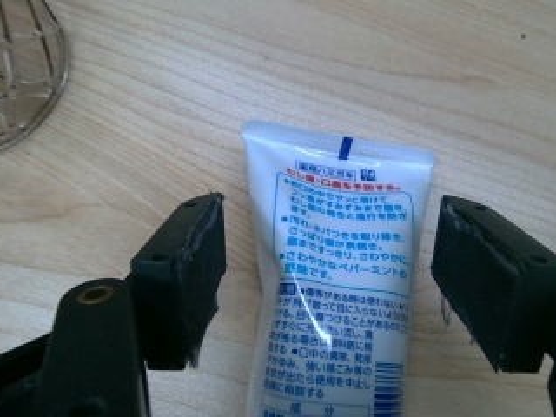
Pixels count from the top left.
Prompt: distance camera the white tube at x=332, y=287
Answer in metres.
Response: Close to 0.092 m.

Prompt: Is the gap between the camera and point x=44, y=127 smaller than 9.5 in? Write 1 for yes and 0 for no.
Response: 1

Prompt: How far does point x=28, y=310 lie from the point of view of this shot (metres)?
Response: Approximately 0.125 m.

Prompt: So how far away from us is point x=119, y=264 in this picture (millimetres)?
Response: It's roughly 126 mm from the lens.

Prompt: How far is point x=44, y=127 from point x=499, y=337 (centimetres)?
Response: My estimate is 15.2 cm.

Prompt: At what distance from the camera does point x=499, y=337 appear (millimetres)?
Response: Approximately 70 mm.

